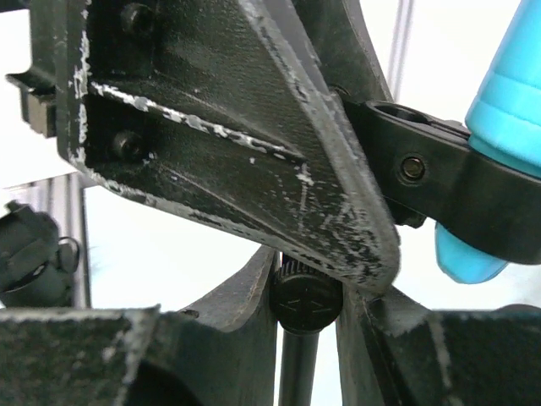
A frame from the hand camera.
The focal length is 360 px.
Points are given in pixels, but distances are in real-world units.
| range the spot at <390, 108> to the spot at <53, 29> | 8.2 centimeters. |
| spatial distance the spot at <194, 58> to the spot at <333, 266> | 5.6 centimeters. |
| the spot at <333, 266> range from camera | 8.3 centimeters. |
